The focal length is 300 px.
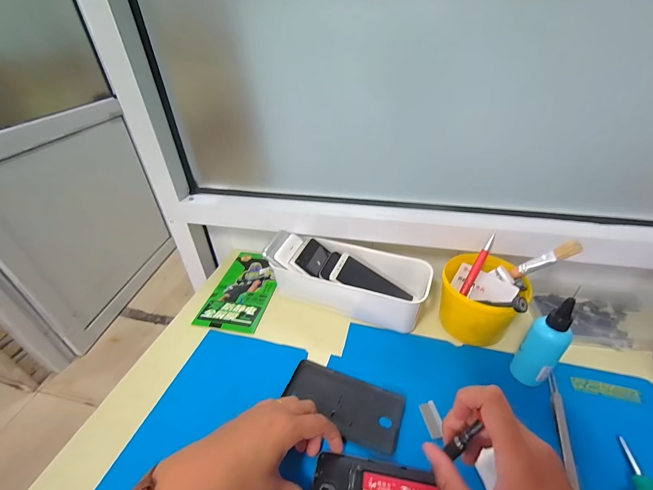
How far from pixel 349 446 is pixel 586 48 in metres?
0.823

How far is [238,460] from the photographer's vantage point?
0.252m

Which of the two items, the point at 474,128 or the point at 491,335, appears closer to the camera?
the point at 491,335

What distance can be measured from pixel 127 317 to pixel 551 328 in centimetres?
171.5

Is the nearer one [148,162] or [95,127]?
[148,162]

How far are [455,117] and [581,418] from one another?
0.629m

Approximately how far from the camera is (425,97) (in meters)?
0.706

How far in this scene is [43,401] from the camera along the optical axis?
1183 millimetres

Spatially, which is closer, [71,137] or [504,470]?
[504,470]

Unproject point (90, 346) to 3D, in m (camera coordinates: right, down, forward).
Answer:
(-1.048, 0.450, 1.342)

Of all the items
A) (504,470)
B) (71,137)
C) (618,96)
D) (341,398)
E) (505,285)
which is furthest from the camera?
(71,137)

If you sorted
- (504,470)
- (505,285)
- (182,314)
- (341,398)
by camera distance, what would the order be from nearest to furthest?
(504,470), (341,398), (505,285), (182,314)

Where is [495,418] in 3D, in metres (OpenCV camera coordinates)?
(0.123, 0.126, 0.220)

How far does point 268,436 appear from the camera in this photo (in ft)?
0.886

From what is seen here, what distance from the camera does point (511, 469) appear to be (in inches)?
8.21

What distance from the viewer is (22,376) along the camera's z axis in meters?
1.192

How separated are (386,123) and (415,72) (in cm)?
12.0

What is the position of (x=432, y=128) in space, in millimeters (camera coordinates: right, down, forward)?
(257, -283, 736)

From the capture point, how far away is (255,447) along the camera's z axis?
0.858 feet

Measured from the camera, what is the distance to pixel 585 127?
2.137 feet

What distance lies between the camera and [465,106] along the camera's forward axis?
2.327 feet

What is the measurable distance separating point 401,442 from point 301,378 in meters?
0.138

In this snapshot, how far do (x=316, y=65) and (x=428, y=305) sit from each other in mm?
561
